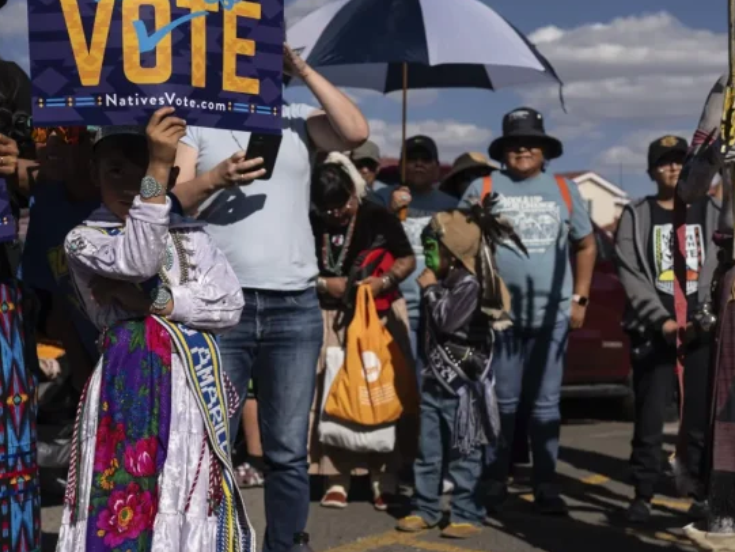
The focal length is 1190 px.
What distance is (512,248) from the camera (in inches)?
252

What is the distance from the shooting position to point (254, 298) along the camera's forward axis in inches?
164

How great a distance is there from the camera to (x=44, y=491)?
666 centimetres

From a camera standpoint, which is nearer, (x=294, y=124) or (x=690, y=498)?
(x=294, y=124)

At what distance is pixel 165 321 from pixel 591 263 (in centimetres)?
428

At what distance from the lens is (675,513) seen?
21.9ft

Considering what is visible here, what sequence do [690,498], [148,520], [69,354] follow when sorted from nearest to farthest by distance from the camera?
[148,520], [69,354], [690,498]

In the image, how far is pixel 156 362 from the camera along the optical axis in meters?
3.21

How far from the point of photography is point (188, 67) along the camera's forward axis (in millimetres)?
3337

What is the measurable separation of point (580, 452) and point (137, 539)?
20.7ft

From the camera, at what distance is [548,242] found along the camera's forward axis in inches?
257

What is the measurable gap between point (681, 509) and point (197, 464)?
430cm

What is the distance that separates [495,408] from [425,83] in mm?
3756

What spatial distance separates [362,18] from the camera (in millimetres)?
7462

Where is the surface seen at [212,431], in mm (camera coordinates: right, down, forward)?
(-426, 428, 3252)

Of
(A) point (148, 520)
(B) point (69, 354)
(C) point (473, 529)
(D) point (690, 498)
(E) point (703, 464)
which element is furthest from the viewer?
(D) point (690, 498)

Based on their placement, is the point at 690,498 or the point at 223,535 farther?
the point at 690,498

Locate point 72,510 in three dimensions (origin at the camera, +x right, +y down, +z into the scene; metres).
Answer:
(-0.81, 0.64, 3.21)

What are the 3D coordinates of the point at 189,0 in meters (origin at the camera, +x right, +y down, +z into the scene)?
(-0.50, -0.78, 3.35)

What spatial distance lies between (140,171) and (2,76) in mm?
715

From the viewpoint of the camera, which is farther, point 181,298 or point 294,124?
point 294,124

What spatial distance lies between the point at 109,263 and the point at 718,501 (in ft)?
8.03

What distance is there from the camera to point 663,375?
671 centimetres
